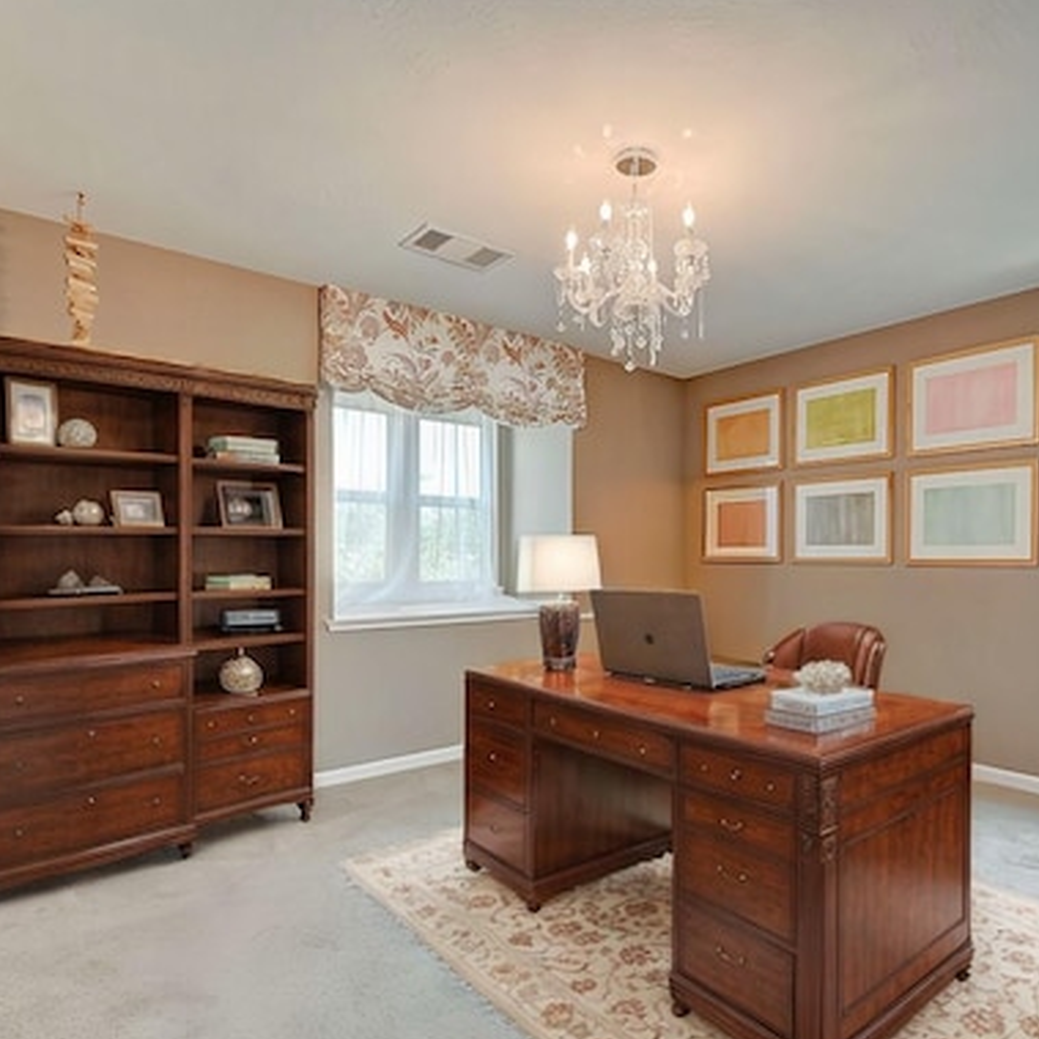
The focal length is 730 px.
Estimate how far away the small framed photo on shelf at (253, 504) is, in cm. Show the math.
Endpoints: (217, 504), (280, 504)
Real size ≈ 29.3 cm
Size in the image = 280 - 217 = 63 px
Depth = focal length * real size / size in the image = 730 * 29.3 / 63 = 339.5 cm
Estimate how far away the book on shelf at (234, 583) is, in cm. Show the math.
Endpoints: (204, 582), (272, 582)
Real size ≈ 30.5 cm
Size in the image = 272 - 204 = 68 px
Depth = focal length * real size / size in the image = 730 * 30.5 / 68 = 327.4 cm
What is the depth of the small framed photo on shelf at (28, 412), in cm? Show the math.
Endpoints: (31, 380), (31, 446)
Real size ≈ 24.4 cm
Size in the image = 446 - 380 = 66 px
Depth = focal length * real size / size in the image = 730 * 24.4 / 66 = 269.9 cm
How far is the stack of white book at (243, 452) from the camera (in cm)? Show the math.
Endpoints: (205, 447), (279, 452)
Real size ≈ 32.7 cm
Size in the image = sqrt((279 - 205)^2 + (452 - 447)^2) = 74 px
Depth = focal length * real size / size in the image = 730 * 32.7 / 74 = 322.6 cm
